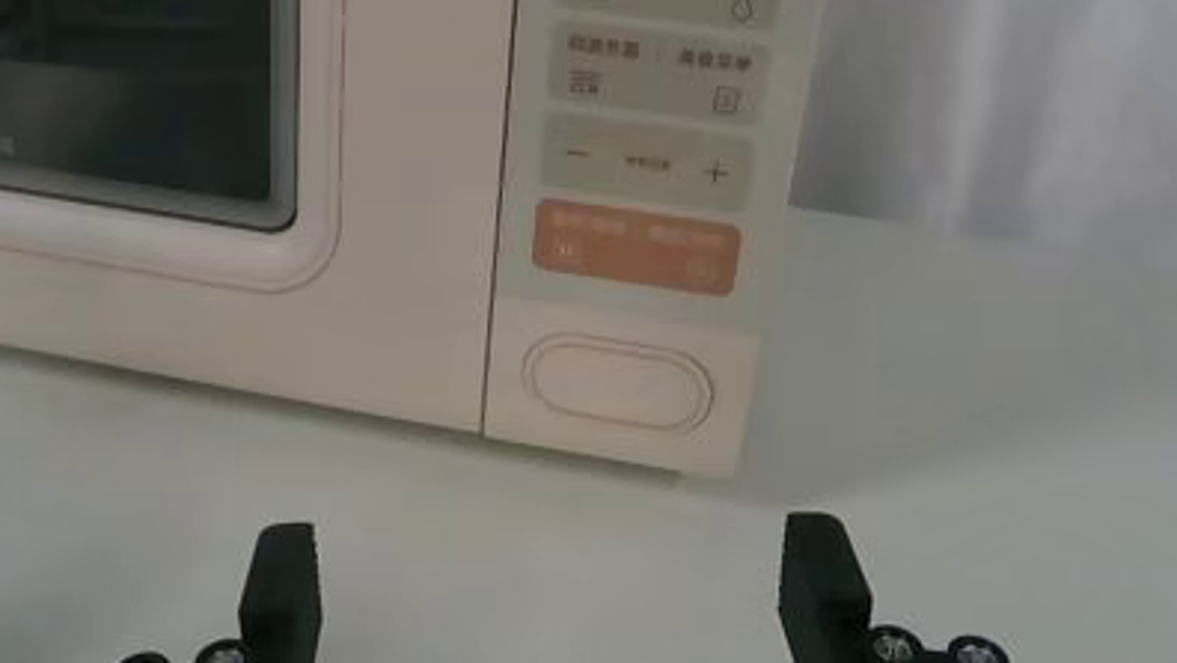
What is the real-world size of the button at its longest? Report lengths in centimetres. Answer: 5.7
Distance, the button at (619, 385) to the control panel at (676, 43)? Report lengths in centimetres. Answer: 10.8
